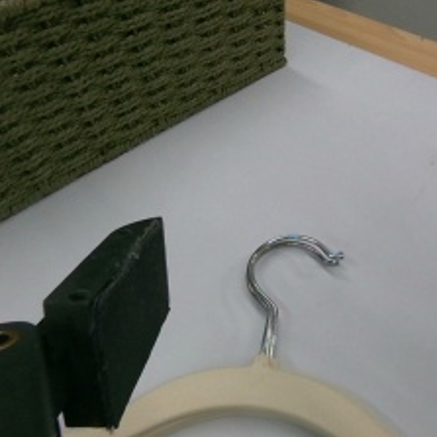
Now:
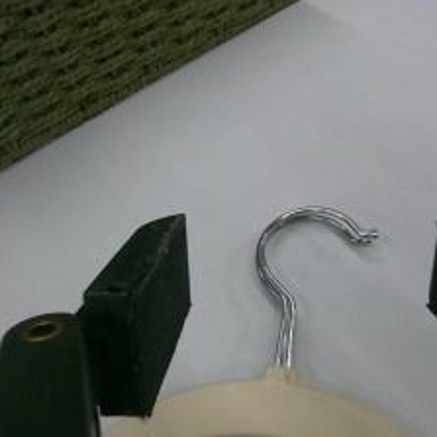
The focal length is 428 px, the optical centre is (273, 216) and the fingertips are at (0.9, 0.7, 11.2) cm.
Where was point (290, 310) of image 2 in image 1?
[274, 315]
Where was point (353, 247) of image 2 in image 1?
[325, 267]
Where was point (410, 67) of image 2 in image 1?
[375, 123]
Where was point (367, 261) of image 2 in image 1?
[336, 278]
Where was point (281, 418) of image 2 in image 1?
[267, 396]
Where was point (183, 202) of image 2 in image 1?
[184, 231]
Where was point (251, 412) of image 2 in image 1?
[241, 390]
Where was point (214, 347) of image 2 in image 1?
[211, 344]
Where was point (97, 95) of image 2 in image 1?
[115, 142]
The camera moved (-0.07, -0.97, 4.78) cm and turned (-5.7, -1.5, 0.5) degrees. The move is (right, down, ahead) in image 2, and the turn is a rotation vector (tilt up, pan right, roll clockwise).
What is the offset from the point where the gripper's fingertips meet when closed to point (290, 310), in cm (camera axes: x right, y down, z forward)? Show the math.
Match in image 1: (274, 315)
Lens distortion: small
With the camera's turn undone = (274, 315) rotated by (5.7, 1.5, -0.5) degrees = (286, 271)
Shift in y = 271 - 310 = -39 px
Pixels from centre = 271 - 216 = 55 px
Depth = (focal length · move down - pixels from centre · move ahead) / shift = (428 · (-0.97) - 55 · 4.78) / (-39) = (-415.16 - 262.9) / (-39) = -678.06 / (-39) = 17.4 cm
Right of the camera = (x - centre x) · depth / focal length = (290 - 273) · 17.4 / 428 = 0.7 cm
Down from the camera = (y - centre y) · depth / focal length = (310 - 216) · 17.4 / 428 = 3.8 cm
Offset = (right, down, depth) - fingertips = (0.7, 3.8, 17.4) - (0.9, 0.7, 11.2) = (-0.2, 3.1, 6.2) cm
Between the fingers? no
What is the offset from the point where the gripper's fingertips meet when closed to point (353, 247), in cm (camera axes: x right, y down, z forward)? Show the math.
Match in image 1: (325, 267)
Lens distortion: small
With the camera's turn undone = (325, 267) rotated by (5.7, 1.5, -0.5) degrees = (336, 224)
Shift in y = 224 - 247 = -23 px
Pixels from centre = 224 - 216 = 8 px
Depth = (focal length · move down - pixels from centre · move ahead) / shift = (428 · (-0.97) - 8 · 4.78) / (-23) = (-415.16 - 38.24) / (-23) = -453.4 / (-23) = 19.7 cm
Right of the camera = (x - centre x) · depth / focal length = (353 - 273) · 19.7 / 428 = 3.7 cm
Down from the camera = (y - centre y) · depth / focal length = (247 - 216) · 19.7 / 428 = 1.4 cm
Offset = (right, down, depth) - fingertips = (3.7, 1.4, 19.7) - (0.9, 0.7, 11.2) = (2.8, 0.7, 8.5) cm
Between the fingers? no
